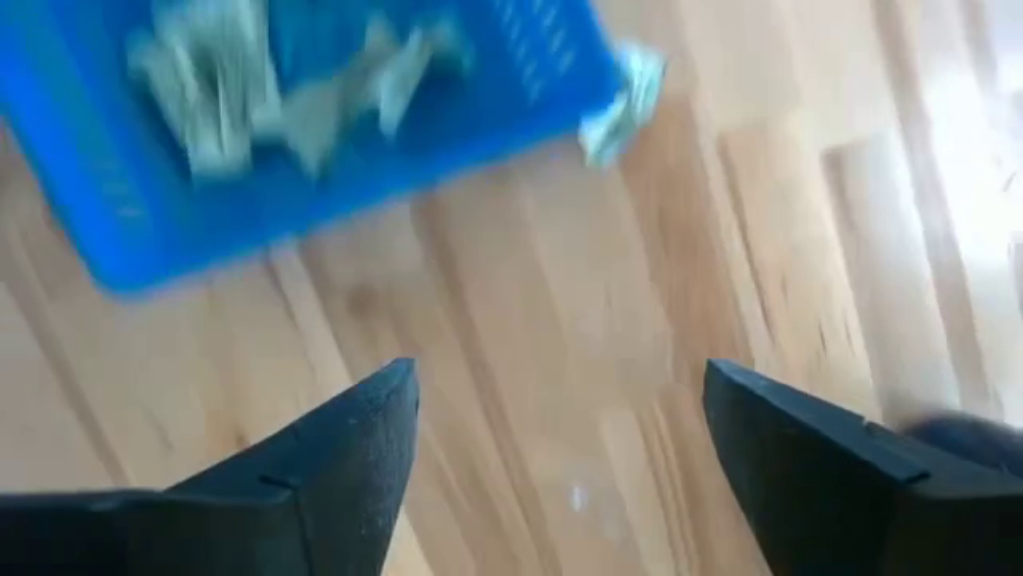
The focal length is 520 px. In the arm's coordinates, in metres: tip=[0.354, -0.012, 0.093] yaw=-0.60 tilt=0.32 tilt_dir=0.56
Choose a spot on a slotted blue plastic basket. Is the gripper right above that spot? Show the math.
Slotted blue plastic basket: at (154, 224)
Spot straight below the gripper: (514, 318)
Error right in the picture ≈ -0.126 m
Error up in the picture ≈ 0.036 m
Picture right, in the arm's axes = (cos(yaw), sin(yaw)) = (cos(-0.60), sin(-0.60)) = (0.825, -0.565)
Picture up, in the arm's axes = (-sin(yaw), cos(yaw)) = (0.565, 0.825)
Move = error right * picture right + error up * picture up = -0.126 * (0.825, -0.565) + 0.036 * (0.565, 0.825) = (-0.084, 0.101) m
Target = tip + move = (0.354, -0.012) + (-0.084, 0.101) = (0.270, 0.089) m
Distance to move = sqrt((-0.084)^2 + 0.101^2) = 0.131 m
Lined up (within 0.02 m)? 0.131 >= 0.02, so no
